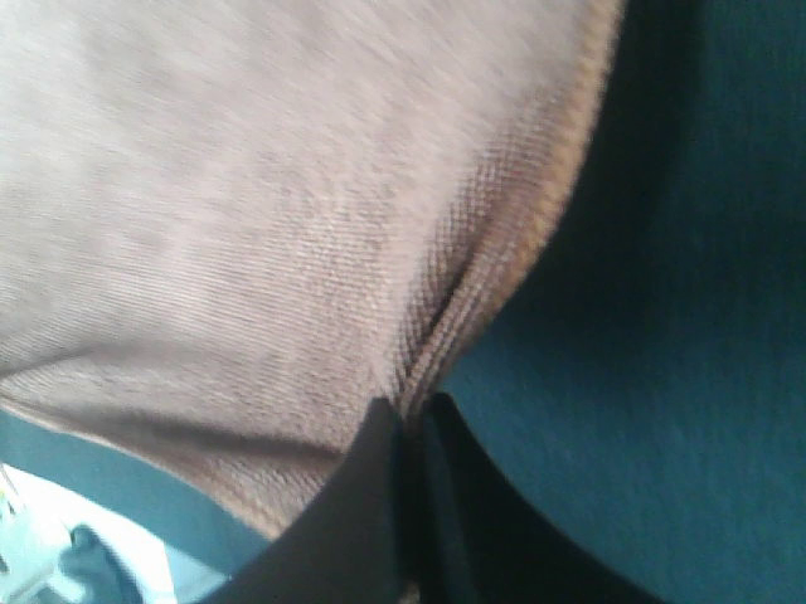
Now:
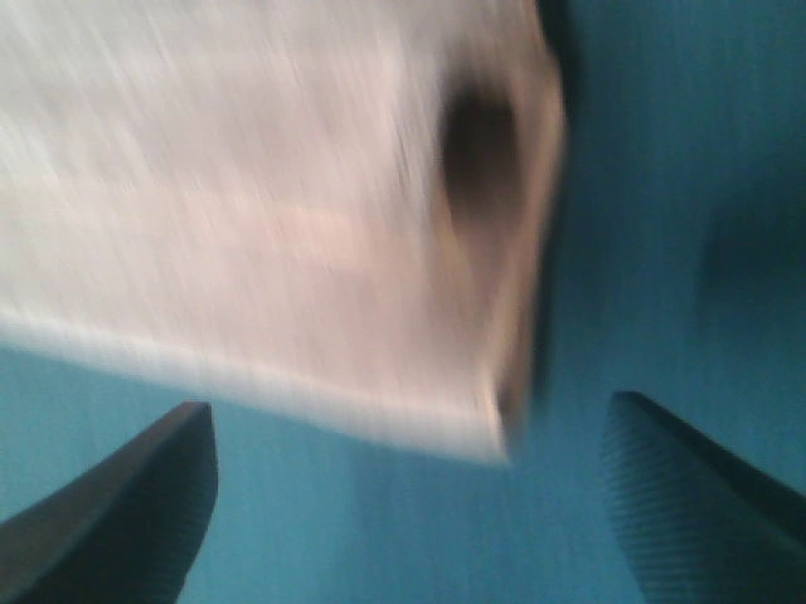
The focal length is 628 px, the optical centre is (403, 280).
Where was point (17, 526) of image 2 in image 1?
on the gripper
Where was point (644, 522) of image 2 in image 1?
on the gripper
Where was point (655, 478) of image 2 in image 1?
on the gripper
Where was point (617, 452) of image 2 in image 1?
on the gripper
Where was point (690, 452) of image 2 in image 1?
on the gripper
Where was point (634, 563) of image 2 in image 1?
on the gripper
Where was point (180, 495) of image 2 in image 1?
on the gripper
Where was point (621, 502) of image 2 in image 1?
on the gripper
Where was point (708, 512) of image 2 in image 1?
on the gripper
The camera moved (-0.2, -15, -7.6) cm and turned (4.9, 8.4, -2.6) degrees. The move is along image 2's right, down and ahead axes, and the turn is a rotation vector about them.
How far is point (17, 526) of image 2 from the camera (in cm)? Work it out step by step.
In image 1: it moves with the camera, so can't triangulate
Depth ≈ 7.7 cm
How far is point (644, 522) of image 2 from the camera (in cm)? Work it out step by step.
In image 1: it moves with the camera, so can't triangulate
Depth ≈ 10.3 cm
